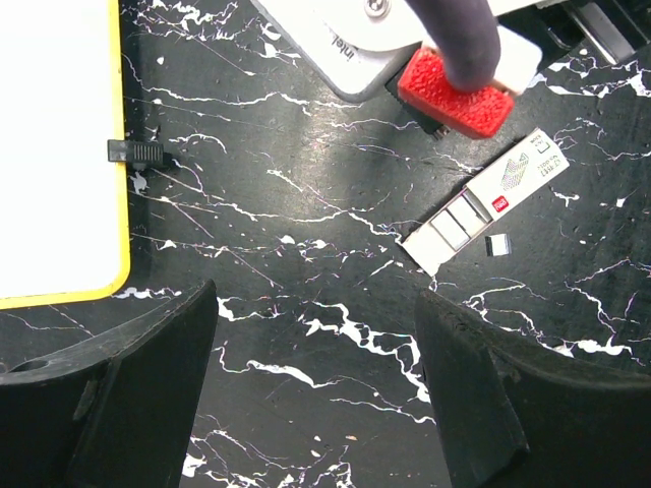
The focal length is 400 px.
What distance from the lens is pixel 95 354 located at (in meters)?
0.08

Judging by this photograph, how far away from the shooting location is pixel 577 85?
0.25 m

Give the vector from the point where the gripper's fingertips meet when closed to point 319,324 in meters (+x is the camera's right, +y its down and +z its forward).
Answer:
(0.003, 0.035, 0.125)

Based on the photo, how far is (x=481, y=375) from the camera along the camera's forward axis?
8.7cm

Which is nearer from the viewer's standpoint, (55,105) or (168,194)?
(55,105)

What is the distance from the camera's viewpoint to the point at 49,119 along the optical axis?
0.22 meters

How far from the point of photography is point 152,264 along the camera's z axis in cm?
27.8

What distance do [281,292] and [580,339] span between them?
204 millimetres

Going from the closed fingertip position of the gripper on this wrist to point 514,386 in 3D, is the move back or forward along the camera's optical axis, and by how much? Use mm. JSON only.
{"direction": "back", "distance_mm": 77}

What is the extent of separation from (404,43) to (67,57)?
0.750 feet

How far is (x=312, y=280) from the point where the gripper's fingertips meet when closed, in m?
0.12

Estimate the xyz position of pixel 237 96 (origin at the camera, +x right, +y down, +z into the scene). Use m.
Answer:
(-0.053, -0.100, 0.263)

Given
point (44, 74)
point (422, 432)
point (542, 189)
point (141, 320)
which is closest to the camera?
point (141, 320)

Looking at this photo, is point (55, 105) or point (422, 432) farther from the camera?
point (422, 432)

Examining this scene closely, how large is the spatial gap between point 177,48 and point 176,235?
125 millimetres

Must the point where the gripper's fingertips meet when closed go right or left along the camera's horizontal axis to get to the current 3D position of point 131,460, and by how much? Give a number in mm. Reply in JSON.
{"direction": "left", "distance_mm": 38}

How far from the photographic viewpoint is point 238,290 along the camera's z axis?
10.85 inches

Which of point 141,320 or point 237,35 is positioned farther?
point 237,35

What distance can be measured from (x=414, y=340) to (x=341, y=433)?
85mm

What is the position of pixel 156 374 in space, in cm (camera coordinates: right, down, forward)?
(-3.9, 3.1, 9.5)

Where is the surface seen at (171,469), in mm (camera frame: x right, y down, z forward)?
(-39, 60, 106)

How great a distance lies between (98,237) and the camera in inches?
9.43

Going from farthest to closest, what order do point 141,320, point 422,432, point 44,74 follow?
point 422,432 > point 44,74 > point 141,320

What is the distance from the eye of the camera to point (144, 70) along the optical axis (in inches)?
10.44

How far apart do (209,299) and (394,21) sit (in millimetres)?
103

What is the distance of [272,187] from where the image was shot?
268 mm

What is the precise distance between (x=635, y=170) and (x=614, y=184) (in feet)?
0.05
